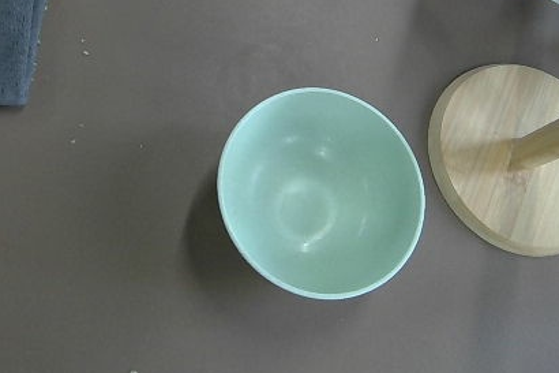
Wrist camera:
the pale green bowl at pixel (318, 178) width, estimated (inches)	5.2
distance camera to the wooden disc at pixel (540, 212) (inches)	18.3
